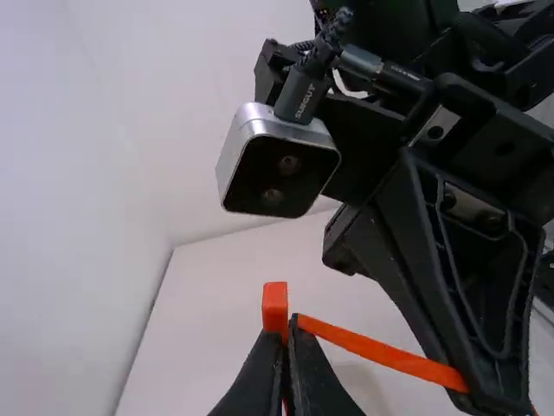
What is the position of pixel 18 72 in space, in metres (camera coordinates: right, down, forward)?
(-0.421, -0.220, 0.531)

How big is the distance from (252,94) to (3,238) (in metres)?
0.587

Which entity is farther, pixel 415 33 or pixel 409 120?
pixel 415 33

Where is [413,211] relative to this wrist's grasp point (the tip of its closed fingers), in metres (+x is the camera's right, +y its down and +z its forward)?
(0.045, -0.035, 0.024)

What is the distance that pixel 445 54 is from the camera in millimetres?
195

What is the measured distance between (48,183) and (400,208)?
0.582 metres

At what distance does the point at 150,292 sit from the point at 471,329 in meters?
0.792

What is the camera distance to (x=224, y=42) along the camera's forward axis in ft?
2.535

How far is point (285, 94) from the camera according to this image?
0.126 metres

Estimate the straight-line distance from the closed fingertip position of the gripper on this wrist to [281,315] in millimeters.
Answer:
23

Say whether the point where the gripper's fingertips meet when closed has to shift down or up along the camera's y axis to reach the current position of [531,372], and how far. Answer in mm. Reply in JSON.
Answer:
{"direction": "down", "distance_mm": 177}

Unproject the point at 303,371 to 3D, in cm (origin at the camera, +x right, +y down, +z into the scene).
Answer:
(0.4, 3.0, 6.3)

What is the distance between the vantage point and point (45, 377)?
1.418ft

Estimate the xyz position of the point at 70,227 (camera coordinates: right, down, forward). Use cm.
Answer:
(-35.6, 2.7, 55.8)

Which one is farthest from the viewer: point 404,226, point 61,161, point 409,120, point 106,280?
point 106,280

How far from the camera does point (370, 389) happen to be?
46.2 cm

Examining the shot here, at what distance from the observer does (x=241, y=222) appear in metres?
0.985

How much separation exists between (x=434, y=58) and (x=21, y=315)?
0.522 metres

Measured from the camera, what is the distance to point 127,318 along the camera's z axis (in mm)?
657

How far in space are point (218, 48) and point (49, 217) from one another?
0.510 metres

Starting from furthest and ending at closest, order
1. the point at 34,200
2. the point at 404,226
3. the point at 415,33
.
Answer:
1. the point at 34,200
2. the point at 415,33
3. the point at 404,226

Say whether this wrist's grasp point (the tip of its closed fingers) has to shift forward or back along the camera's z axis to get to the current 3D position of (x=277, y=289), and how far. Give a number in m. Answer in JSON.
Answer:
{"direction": "back", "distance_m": 0.018}

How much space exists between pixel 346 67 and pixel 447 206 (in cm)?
8.1

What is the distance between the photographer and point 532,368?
445 millimetres

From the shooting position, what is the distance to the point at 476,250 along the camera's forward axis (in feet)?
0.432

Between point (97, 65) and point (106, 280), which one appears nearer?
point (106, 280)

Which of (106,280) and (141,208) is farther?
(141,208)
